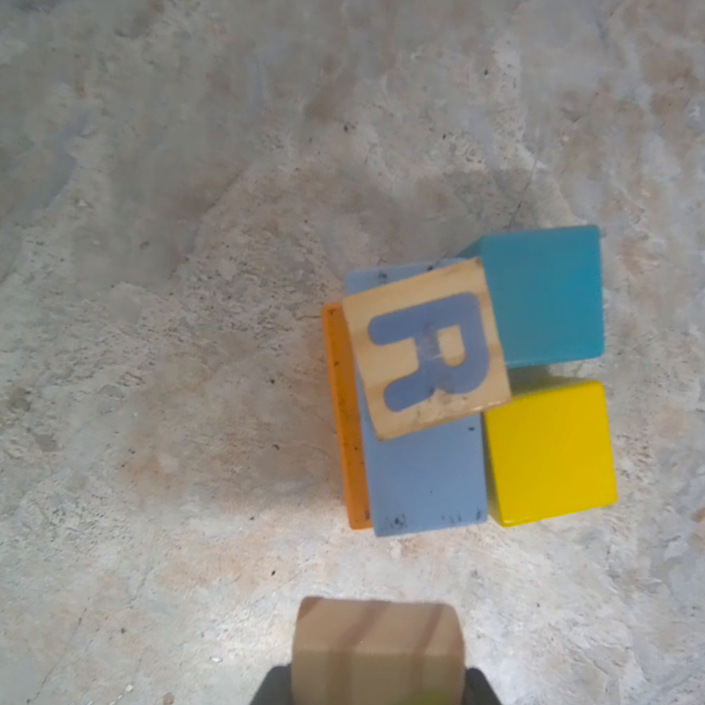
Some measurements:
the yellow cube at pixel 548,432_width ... 3.0 centimeters
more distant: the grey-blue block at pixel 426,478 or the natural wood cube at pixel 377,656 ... the grey-blue block
